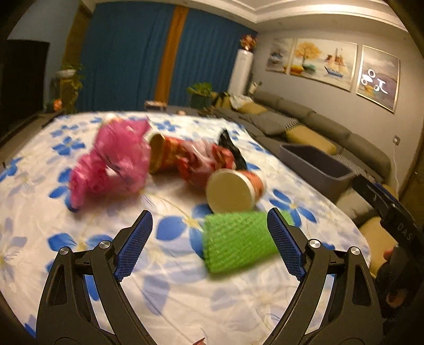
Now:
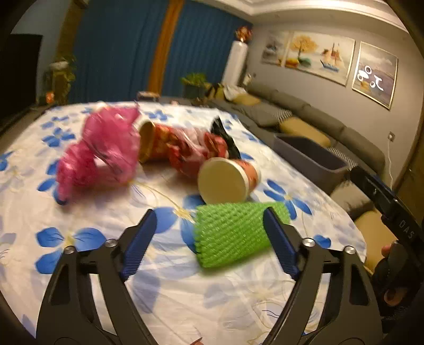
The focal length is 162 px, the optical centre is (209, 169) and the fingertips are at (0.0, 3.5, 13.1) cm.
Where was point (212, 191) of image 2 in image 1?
[220, 201]
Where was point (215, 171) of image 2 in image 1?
[222, 182]
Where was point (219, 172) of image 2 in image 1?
[227, 183]
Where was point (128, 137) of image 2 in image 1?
[139, 149]
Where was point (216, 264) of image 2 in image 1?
[223, 270]
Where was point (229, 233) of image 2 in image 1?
[236, 241]
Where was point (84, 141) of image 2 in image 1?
[97, 152]
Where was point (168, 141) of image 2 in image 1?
[177, 153]
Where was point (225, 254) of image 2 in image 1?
[231, 260]
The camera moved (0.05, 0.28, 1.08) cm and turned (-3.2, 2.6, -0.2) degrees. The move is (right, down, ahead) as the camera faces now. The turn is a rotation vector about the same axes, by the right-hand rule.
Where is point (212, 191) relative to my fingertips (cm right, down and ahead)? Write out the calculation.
Same point in image 1: (220, 201)
Lens distortion: small
Without the rotation = (220, 201) rotated by (3.2, -2.6, 0.2) degrees = (212, 192)
Disparity in y = 192 - 191 = 1 px, too small to triangulate
Estimated depth: about 21.2 cm
Right of the camera = (x - centre x) * depth / focal length = (212 - 209) * 21.2 / 162 = 0.4 cm
Down from the camera = (y - centre y) * depth / focal length = (191 - 169) * 21.2 / 162 = 2.9 cm
Offset = (right, down, depth) - fingertips = (0.4, 2.9, 21.2) - (0.0, 3.5, 13.1) = (0.4, -0.6, 8.1) cm
Between the fingers? no
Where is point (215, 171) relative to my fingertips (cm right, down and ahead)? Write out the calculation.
Same point in image 1: (222, 182)
Lens distortion: small
Without the rotation = (222, 182) rotated by (3.2, -2.6, 0.2) degrees = (215, 173)
Disparity in y = 173 - 171 = 2 px, too small to triangulate
Estimated depth: about 20.4 cm
Right of the camera = (x - centre x) * depth / focal length = (215 - 209) * 20.4 / 162 = 0.8 cm
Down from the camera = (y - centre y) * depth / focal length = (171 - 169) * 20.4 / 162 = 0.3 cm
Offset = (right, down, depth) - fingertips = (0.8, 0.3, 20.4) - (0.0, 3.5, 13.1) = (0.8, -3.2, 7.3) cm
Between the fingers? no
